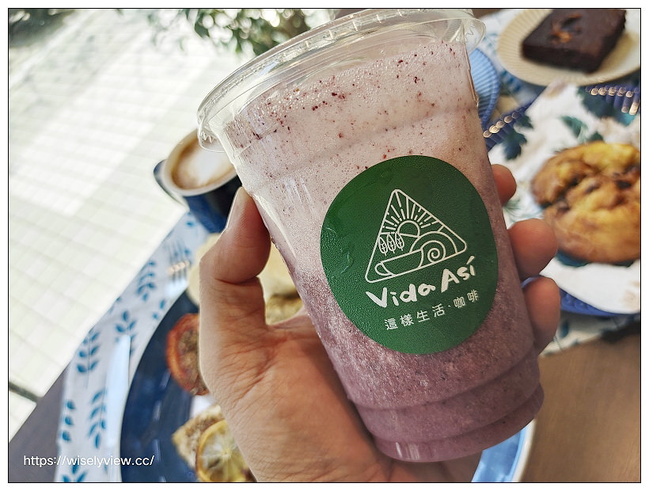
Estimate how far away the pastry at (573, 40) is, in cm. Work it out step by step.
Edge pixels: (522, 40), (620, 39)
Physical span ~ 8.9 cm
Span in the image = sqrt((620 - 522)**2 + (40 - 39)**2) = 98 px
Focal length ~ 470 px
Distance = focal length * physical span / span in the image = 470 * 8.9 / 98 = 42.7 cm
